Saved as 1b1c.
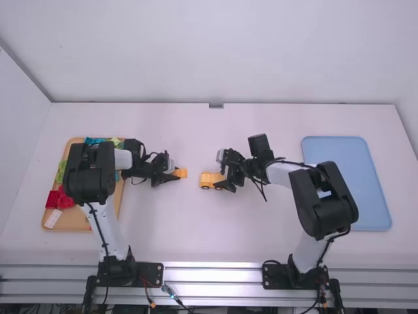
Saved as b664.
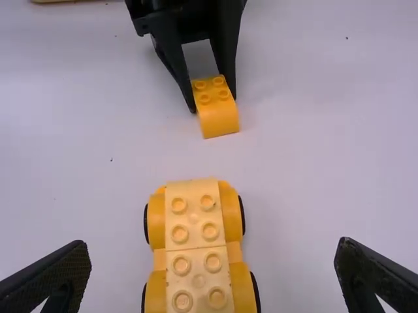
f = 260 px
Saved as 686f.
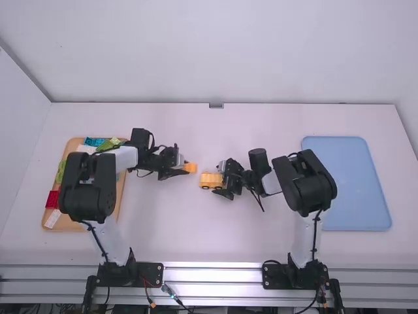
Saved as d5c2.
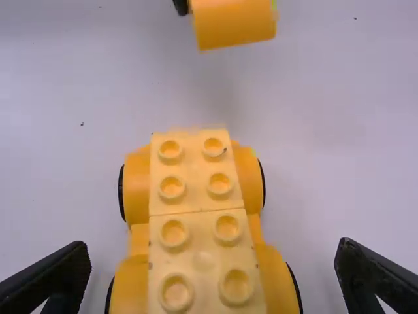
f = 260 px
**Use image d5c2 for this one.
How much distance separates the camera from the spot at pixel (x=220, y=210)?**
About 8.5 cm

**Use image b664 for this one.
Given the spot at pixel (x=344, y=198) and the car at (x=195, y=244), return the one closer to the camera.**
The car at (x=195, y=244)

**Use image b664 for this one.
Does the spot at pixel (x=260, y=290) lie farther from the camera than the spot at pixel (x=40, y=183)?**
No

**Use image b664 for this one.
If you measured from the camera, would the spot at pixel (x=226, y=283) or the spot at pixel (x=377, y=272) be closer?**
The spot at pixel (x=377, y=272)

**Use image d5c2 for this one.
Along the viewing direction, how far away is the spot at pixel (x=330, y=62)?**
About 21.6 cm

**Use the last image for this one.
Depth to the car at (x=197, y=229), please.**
About 8.0 cm

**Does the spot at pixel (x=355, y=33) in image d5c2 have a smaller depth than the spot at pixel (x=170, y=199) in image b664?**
No

